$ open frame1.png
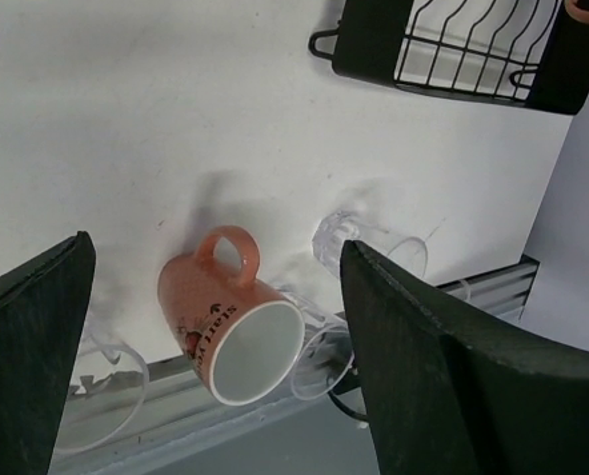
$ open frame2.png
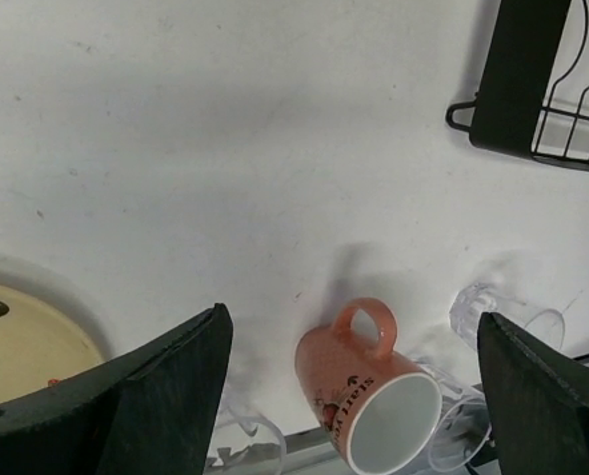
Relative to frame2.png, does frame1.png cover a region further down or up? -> Down.
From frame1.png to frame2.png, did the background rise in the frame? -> No.
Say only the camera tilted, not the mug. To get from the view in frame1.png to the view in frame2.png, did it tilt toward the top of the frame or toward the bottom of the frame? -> Toward the top of the frame.
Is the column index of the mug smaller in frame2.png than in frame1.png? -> No.
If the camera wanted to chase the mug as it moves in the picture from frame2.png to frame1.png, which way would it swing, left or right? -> Left.
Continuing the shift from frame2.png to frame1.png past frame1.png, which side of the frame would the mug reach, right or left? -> Left.
